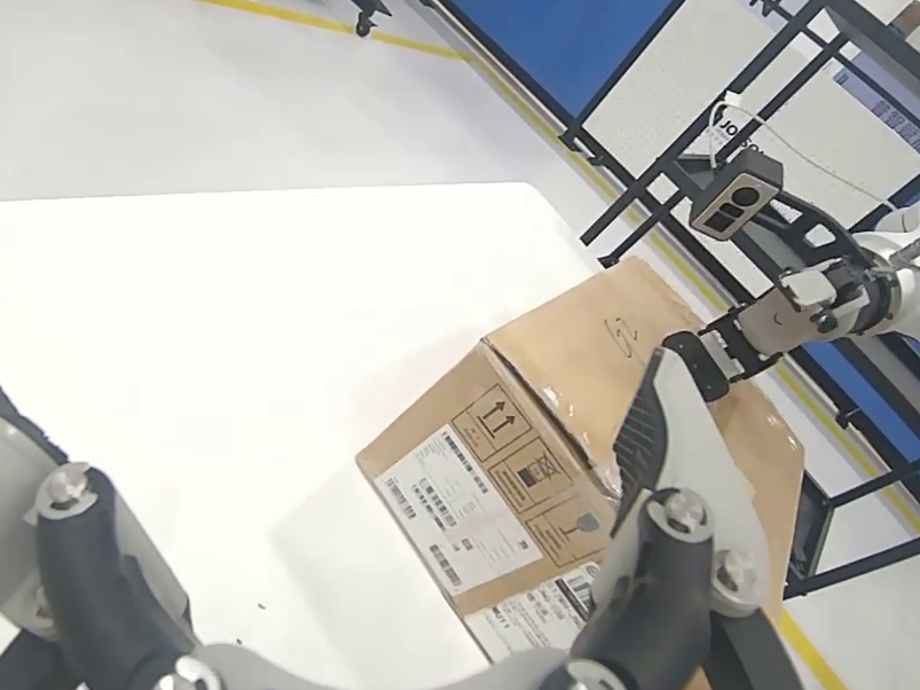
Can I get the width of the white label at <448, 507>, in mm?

98 mm.

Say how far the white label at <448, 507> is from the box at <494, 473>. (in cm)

5.2 cm.

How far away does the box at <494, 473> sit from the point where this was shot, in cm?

33.9 cm.

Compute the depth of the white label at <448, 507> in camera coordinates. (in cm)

37.2 cm.

